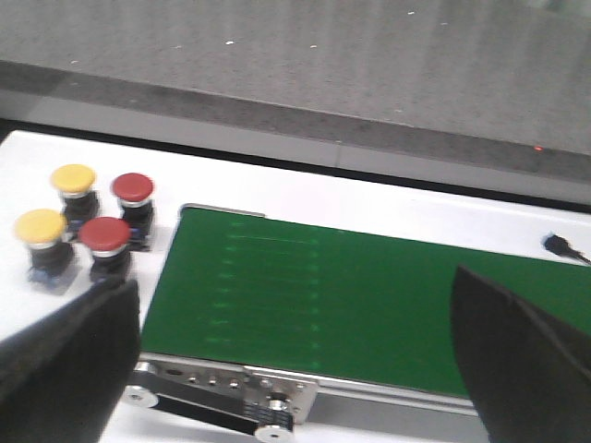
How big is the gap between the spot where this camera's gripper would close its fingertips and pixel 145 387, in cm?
22.3

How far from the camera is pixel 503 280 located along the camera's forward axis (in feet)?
1.37

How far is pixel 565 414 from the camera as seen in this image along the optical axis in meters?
0.08

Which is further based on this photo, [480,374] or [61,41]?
[61,41]

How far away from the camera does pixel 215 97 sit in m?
0.53

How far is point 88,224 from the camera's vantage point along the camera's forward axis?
384 mm

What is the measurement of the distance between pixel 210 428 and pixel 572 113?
60.5cm

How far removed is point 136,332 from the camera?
4.55 inches

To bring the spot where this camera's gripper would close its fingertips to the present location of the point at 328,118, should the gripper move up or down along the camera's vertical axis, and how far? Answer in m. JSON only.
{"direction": "up", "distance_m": 0.134}

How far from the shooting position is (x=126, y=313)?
109 mm

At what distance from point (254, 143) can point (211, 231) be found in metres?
0.21

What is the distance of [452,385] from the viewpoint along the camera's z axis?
0.33m

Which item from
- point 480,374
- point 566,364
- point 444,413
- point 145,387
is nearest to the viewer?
point 566,364

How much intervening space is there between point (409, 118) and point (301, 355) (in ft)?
1.12

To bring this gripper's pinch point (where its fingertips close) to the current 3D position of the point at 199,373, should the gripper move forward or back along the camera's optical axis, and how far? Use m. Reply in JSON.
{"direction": "forward", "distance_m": 0.200}

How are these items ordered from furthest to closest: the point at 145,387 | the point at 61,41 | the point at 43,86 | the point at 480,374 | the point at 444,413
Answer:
the point at 61,41, the point at 43,86, the point at 444,413, the point at 145,387, the point at 480,374

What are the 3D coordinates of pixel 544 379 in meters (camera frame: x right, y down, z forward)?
(0.045, 0.032, 0.082)

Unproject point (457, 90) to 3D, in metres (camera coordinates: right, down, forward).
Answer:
(0.224, -0.155, 0.635)

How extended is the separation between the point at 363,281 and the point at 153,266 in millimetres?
210

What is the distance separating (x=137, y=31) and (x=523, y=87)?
556 mm

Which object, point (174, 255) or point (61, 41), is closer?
point (174, 255)

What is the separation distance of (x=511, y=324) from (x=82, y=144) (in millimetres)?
586

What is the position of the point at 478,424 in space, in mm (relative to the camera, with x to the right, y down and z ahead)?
(151, 183, 380)

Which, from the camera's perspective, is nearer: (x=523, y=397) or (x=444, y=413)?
(x=523, y=397)

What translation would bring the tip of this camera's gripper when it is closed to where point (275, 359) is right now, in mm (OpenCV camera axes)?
(-14, 79, 209)

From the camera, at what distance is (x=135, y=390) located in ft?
0.97

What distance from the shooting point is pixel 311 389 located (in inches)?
12.69
